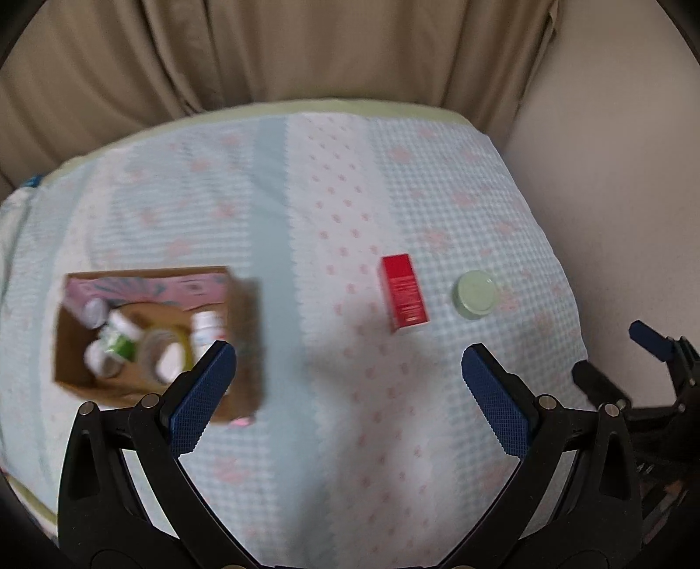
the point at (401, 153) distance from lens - 20.4 in
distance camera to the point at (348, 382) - 12.8 in
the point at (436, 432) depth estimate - 11.8 in
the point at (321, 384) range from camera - 12.6 in
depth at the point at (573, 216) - 19.6 in
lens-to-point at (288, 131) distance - 20.3 in
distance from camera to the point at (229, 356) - 4.0 in
